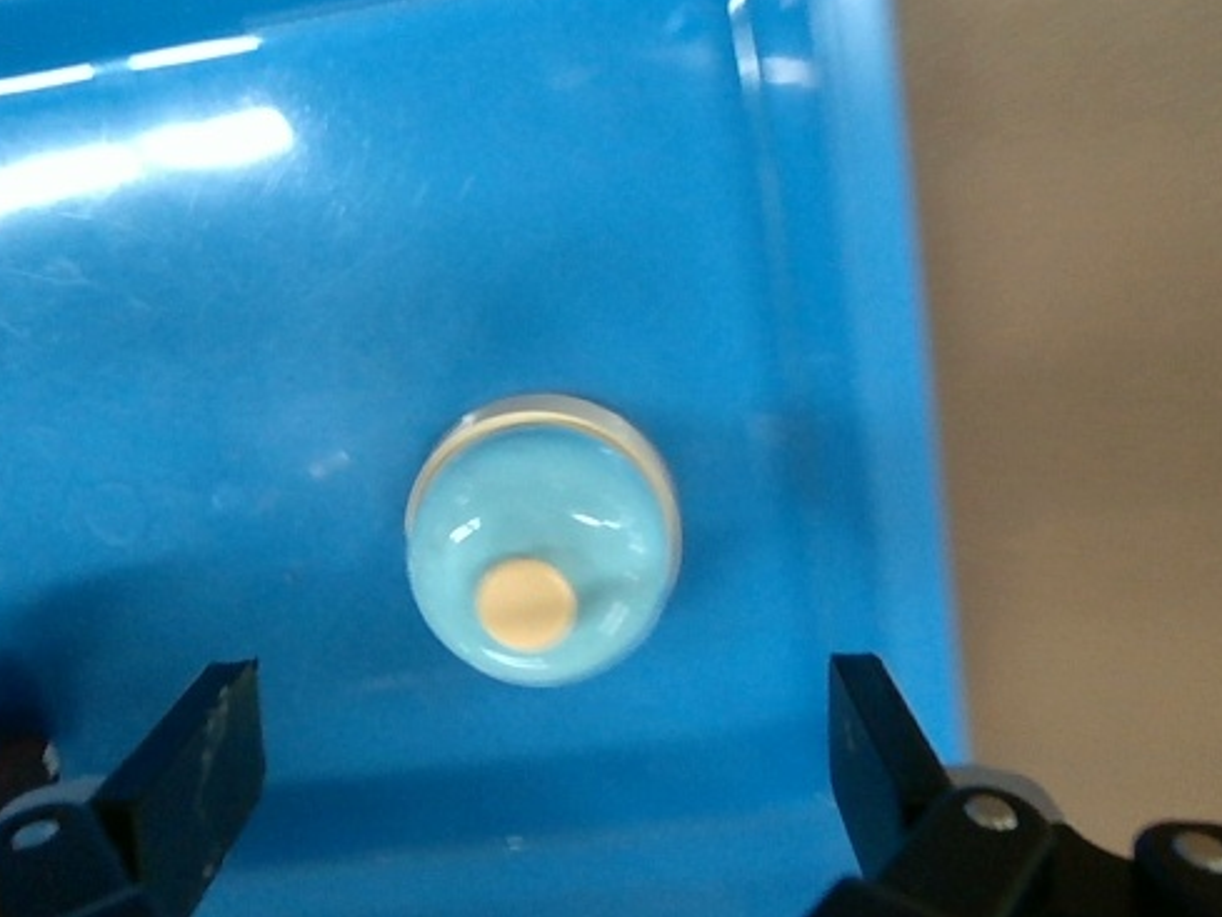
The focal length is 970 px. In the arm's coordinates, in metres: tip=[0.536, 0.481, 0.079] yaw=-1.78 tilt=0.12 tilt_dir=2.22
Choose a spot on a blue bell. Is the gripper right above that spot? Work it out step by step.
Blue bell: at (546, 573)
Spot straight below the gripper: (572, 556)
Offset right in the picture: about -0.004 m
Offset up in the picture: about -0.003 m
Picture right, in the arm's axes = (cos(yaw), sin(yaw)) = (cos(-1.78), sin(-1.78)) = (-0.208, -0.978)
Picture up, in the arm's axes = (-sin(yaw), cos(yaw)) = (0.978, -0.208)
Move = offset right * picture right + offset up * picture up = -0.004 * (-0.208, -0.978) + (-0.003) * (0.978, -0.208) = (-0.002, 0.005) m
Target = tip + move = (0.536, 0.481) + (-0.002, 0.005) = (0.534, 0.486) m
Distance to move = sqrt((-0.002)^2 + 0.005^2) = 0.005 m
Lined up (within 0.02 m)? 0.005 < 0.02, so yes
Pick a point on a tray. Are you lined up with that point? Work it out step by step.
Tray: at (106, 323)
Spot straight below the gripper: (572, 556)
Offset right in the picture: about -0.117 m
Offset up in the picture: about 0.045 m
Picture right, in the arm's axes = (cos(yaw), sin(yaw)) = (cos(-1.78), sin(-1.78)) = (-0.208, -0.978)
Picture up, in the arm's axes = (-sin(yaw), cos(yaw)) = (0.978, -0.208)
Move = offset right * picture right + offset up * picture up = -0.117 * (-0.208, -0.978) + 0.045 * (0.978, -0.208) = (0.068, 0.105) m
Target = tip + move = (0.536, 0.481) + (0.068, 0.105) = (0.604, 0.586) m
Distance to move = sqrt(0.068^2 + 0.105^2) = 0.125 m
Lined up (within 0.02 m)? 0.125 >= 0.02, so no
